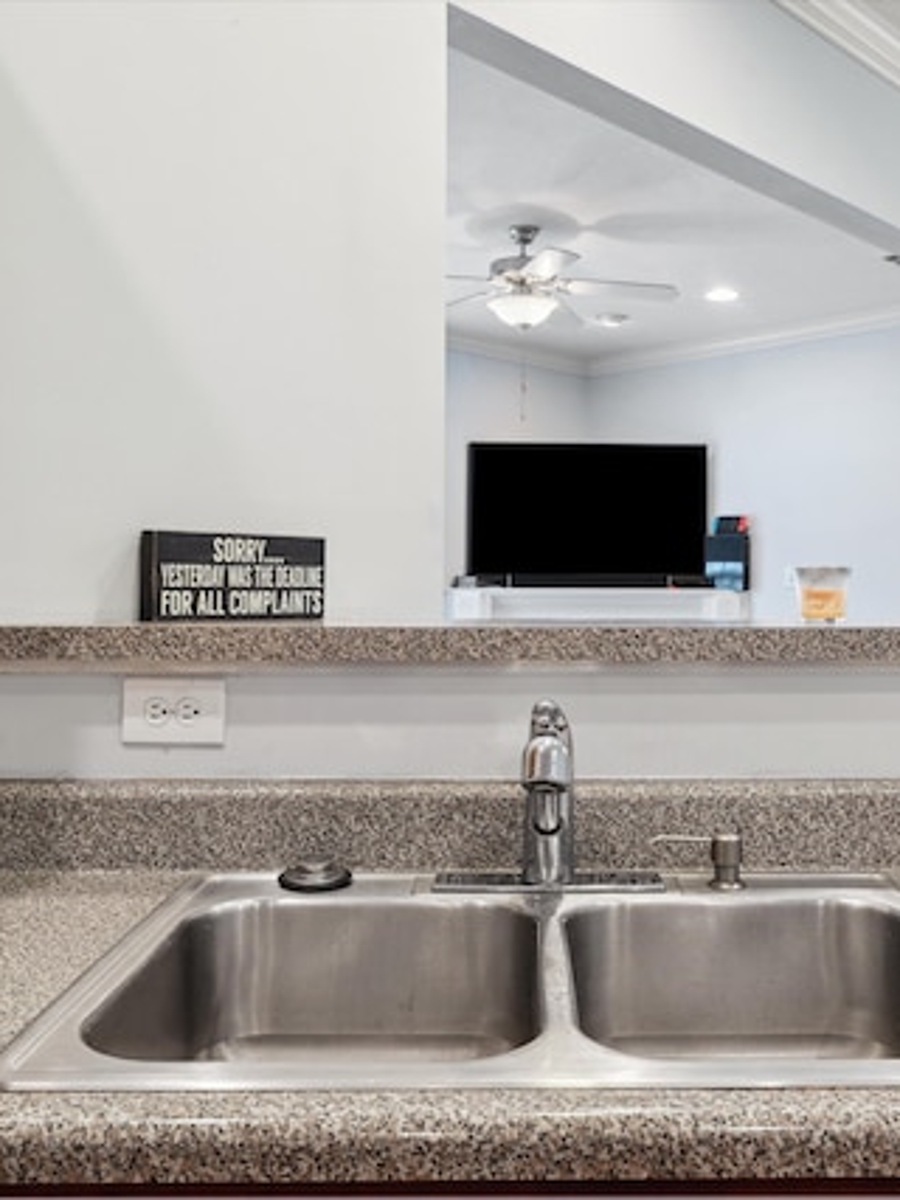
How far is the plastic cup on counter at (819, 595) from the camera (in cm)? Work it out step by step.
Opposite edges: (822, 566), (822, 624)
Real size ≈ 7.9 cm
Size in the image = 624 - 566 = 58 px
Focal length ≈ 1110 px
Distance from the camera = focal length × real size / size in the image = 1110 × 7.9 / 58 = 151.2 cm
